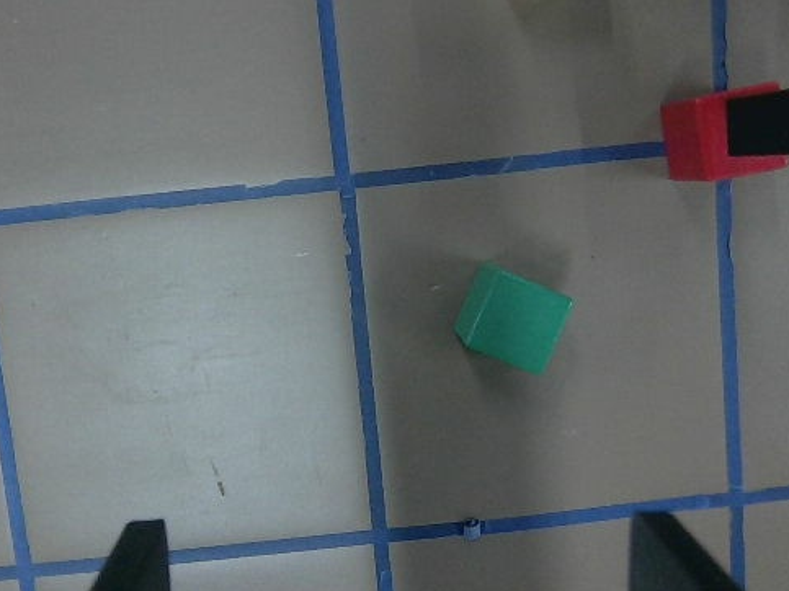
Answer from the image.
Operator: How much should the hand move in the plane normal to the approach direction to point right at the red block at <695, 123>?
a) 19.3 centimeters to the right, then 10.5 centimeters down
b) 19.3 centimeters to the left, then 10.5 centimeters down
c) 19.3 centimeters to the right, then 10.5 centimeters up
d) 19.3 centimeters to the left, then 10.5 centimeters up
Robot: c
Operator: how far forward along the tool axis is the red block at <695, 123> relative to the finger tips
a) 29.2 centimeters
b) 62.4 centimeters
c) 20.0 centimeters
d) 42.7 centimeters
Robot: a
